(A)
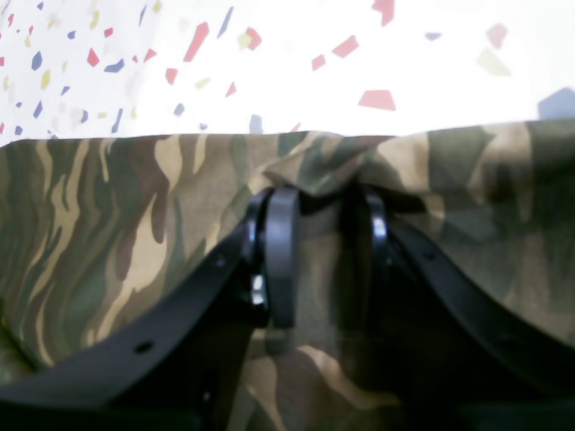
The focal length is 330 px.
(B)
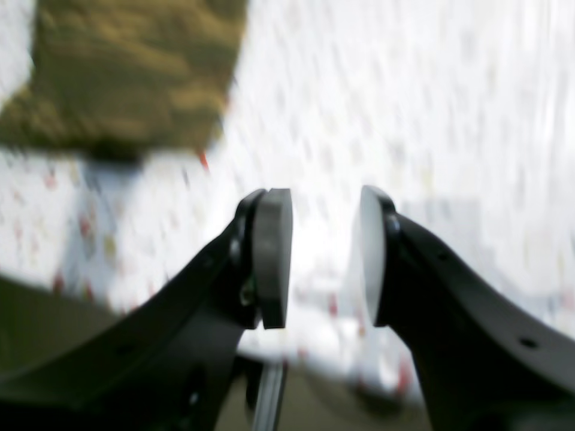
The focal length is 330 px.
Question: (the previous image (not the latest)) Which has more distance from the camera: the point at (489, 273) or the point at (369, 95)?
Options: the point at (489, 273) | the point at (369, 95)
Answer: the point at (369, 95)

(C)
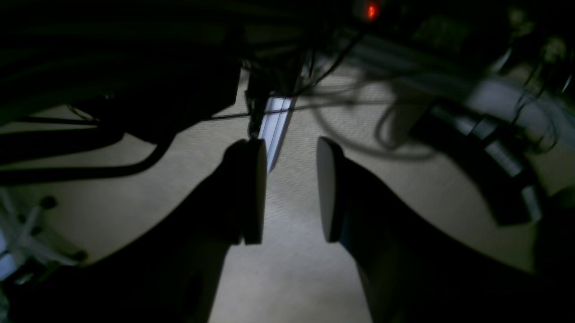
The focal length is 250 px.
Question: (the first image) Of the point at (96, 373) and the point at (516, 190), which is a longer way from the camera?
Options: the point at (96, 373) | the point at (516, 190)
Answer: the point at (516, 190)

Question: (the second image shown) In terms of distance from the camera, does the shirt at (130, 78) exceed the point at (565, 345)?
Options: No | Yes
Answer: Yes

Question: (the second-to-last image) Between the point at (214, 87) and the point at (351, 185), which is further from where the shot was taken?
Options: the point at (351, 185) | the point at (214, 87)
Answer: the point at (214, 87)

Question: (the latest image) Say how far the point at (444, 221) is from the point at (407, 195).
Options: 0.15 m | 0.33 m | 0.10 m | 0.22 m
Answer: 0.15 m

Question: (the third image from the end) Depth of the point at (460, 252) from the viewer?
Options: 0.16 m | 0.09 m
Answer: 0.09 m

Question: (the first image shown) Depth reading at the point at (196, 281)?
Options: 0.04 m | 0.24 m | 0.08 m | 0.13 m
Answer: 0.08 m

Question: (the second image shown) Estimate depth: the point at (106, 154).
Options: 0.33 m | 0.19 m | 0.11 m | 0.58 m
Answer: 0.33 m

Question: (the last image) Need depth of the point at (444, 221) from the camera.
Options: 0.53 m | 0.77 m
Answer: 0.77 m

